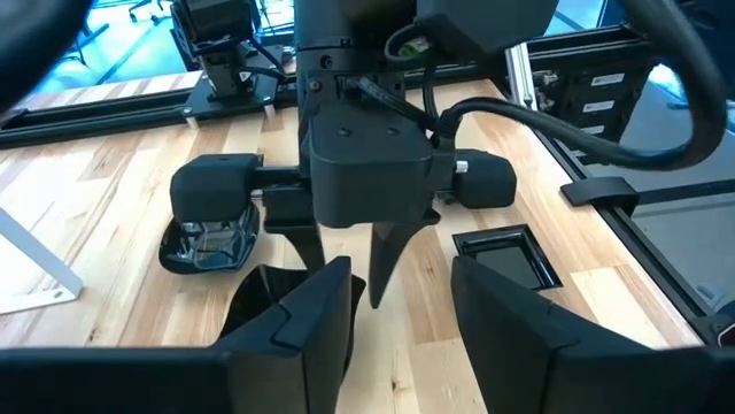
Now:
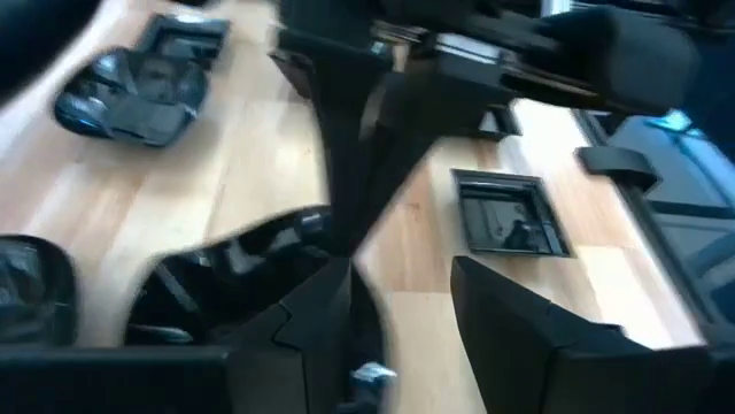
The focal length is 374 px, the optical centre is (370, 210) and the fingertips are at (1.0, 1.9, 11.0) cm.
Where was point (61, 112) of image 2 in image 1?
[165, 260]
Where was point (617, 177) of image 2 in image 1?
[600, 204]
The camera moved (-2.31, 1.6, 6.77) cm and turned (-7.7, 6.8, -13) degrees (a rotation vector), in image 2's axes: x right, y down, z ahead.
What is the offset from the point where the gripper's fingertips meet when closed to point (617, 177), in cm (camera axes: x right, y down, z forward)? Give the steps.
In image 1: (600, 204)
Lens distortion: small
With the camera's turn undone = (600, 204) rotated by (7.7, -6.8, 13) degrees = (545, 200)
Disparity in x = 545 - 617 = -72 px
Pixels from centre = 545 - 370 = 175 px
Depth = (focal length * move right - pixels from centre * move ahead) / disparity = (374 * (-2.31) - 175 * 6.77) / (-72) = (-863.94 - 1184.75) / (-72) = -2048.69 / (-72) = 28.5 cm
Right of the camera: about 19.1 cm
Down from the camera: about -2.5 cm
From the fingertips = (right, down, depth) - fingertips = (19.1, -2.5, 28.5) - (1.0, 1.9, 11.0) = (18.1, -4.4, 17.5) cm
Between the fingers? no
